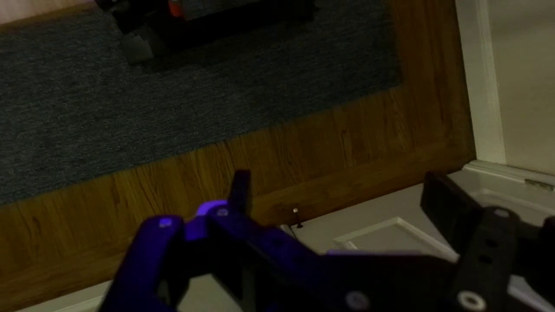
The depth of pixel (510, 81) is 120 centimeters.
The range from the camera to the small door stop near (298, 222) is 128 centimeters.
Seen from the camera, pixel (314, 31) lies at a depth of 119 centimeters.
The depth of pixel (61, 46) is 104 centimeters.
The camera's distance to pixel (523, 35) comes out to 110 centimeters.
Between pixel (510, 81) and the small door stop near (298, 222), the distance is 97 centimeters.
Pixel (238, 83) has a depth from the camera of 117 centimeters.
Seen from the camera, pixel (81, 76) lies at a depth of 106 centimeters.
